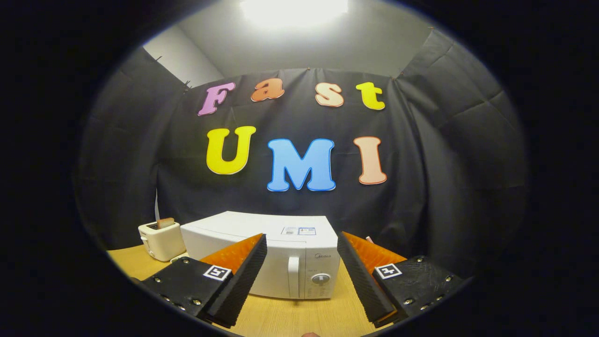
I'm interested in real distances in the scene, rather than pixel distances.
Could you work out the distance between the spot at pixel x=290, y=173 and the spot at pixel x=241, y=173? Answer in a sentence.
The actual distance between the spot at pixel x=290, y=173 and the spot at pixel x=241, y=173 is close to 26.7 centimeters.
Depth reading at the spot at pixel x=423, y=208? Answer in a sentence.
The distance from the camera to the spot at pixel x=423, y=208 is 61.1 centimeters.
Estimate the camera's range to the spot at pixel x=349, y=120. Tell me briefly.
The depth of the spot at pixel x=349, y=120 is 81.4 centimeters.
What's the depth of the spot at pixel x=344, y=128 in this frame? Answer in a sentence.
The image puts the spot at pixel x=344, y=128 at a depth of 80.3 centimeters.
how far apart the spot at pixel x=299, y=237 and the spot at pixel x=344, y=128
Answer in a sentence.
The straight-line distance between the spot at pixel x=299, y=237 and the spot at pixel x=344, y=128 is 70.9 centimeters.
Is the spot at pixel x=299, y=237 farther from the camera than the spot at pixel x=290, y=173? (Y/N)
N.
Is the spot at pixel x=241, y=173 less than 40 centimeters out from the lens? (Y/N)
N.
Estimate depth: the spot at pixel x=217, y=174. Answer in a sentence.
The image puts the spot at pixel x=217, y=174 at a depth of 76.1 centimeters.
